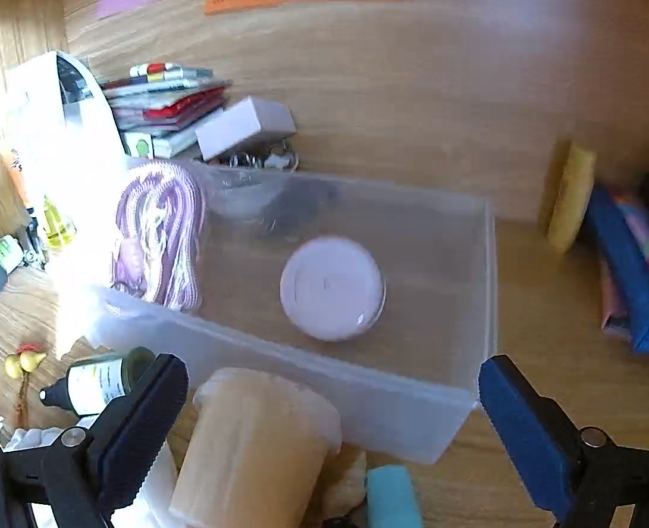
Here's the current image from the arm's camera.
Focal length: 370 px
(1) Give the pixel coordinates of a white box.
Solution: 241,125
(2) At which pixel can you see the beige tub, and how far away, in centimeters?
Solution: 253,459, 12.1cm
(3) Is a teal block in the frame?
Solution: yes
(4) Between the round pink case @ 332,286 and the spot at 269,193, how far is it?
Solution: approx. 12.1cm
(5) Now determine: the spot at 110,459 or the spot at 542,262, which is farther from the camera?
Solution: the spot at 542,262
